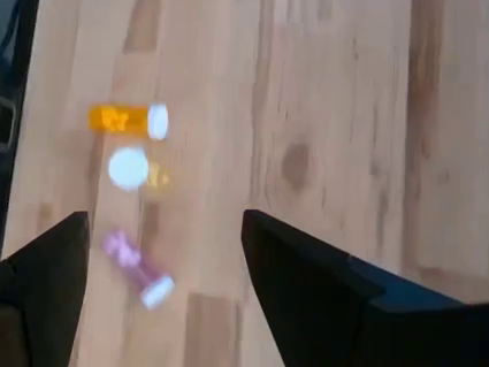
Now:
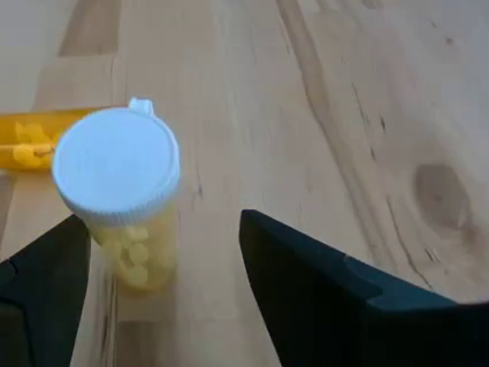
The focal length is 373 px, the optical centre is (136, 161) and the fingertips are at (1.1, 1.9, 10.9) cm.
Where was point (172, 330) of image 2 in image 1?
[166, 206]
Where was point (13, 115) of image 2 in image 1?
[100, 103]
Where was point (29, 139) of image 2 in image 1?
[108, 116]
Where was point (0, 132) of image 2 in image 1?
[95, 113]
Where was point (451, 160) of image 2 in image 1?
[310, 143]
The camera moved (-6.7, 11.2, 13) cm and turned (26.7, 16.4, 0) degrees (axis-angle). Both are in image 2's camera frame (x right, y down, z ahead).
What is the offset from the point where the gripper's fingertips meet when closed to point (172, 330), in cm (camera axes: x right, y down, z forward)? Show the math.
Match in image 1: (166, 206)
Lens distortion: small
Without the rotation = (166, 206) rotated by (-26.7, -16.4, 0) degrees = (51, 413)
Parallax in x = 51 − 172 = -121 px
Pixels from centre = 51 − 136 = -85 px
Depth = (focal length × move right − pixels from centre × move ahead) / parallax = (373 × (-6.7) − (-85) × 13) / (-121) = (-2499.1 − (-1105)) / (-121) = -1394.1 / (-121) = 11.5 cm
Right of the camera = (x − centre x) × depth / focal length = (172 − 136) × 11.5 / 373 = 1.1 cm
Down from the camera = (y − centre y) × depth / focal length = (330 − 161) × 11.5 / 373 = 5.2 cm
From the fingertips = (right, down, depth) − fingertips = (1.1, 5.2, 11.5) − (1.1, 1.9, 10.9) = (0.0, 3.3, 0.6) cm
If I closed now, would that point be between the fingertips? no
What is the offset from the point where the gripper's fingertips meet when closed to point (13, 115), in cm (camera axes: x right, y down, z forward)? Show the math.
Match in image 1: (100, 103)
Lens distortion: small
Without the rotation = (100, 103) rotated by (-26.7, -16.4, 0) degrees = (-20, 285)
Parallax in y = 285 − 115 = 170 px
Pixels from centre = 285 − 161 = 124 px
Depth = (focal length × move down − pixels from centre × move ahead) / parallax = (373 × 11.2 − 124 × 13) / 170 = (4177.6 − 1612) / 170 = 2565.6 / 170 = 15.1 cm
Right of the camera = (x − centre x) × depth / focal length = (13 − 136) × 15.1 / 373 = -5.0 cm
Down from the camera = (y − centre y) × depth / focal length = (115 − 161) × 15.1 / 373 = -1.9 cm
From the fingertips = (right, down, depth) − fingertips = (-5.0, -1.9, 15.1) − (1.1, 1.9, 10.9) = (-6.1, -3.8, 4.2) cm
If I closed now, would that point be between the fingertips? no
